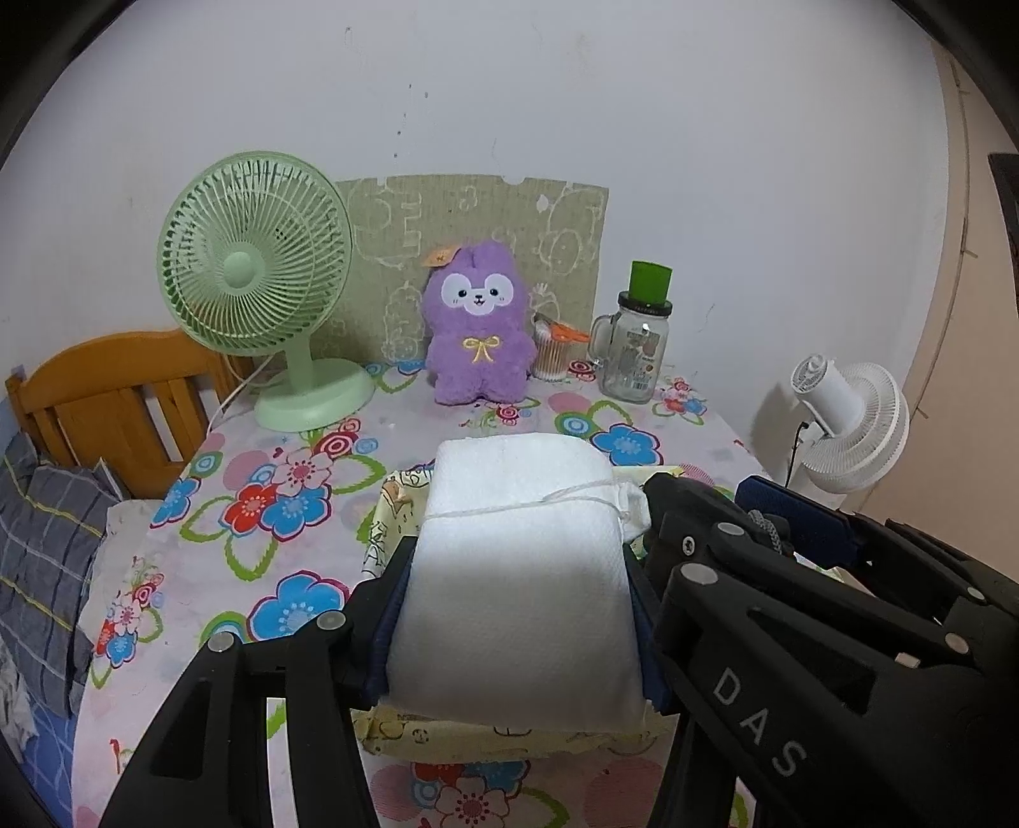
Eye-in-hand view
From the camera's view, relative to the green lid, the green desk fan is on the left.
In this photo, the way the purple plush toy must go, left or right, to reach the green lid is right.
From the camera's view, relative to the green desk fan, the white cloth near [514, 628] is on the right.
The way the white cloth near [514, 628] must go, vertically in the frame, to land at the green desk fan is up.
